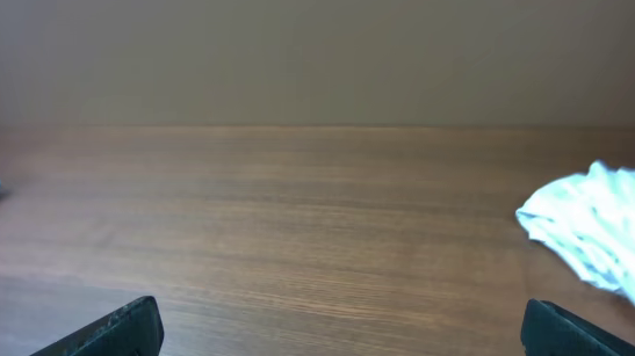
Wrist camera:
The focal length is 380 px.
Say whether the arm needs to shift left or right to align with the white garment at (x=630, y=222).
right
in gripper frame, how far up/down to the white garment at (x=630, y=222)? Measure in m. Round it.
down: 0.12
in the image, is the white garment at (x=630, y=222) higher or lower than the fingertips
higher
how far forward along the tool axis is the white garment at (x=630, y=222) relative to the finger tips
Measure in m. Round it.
0.24
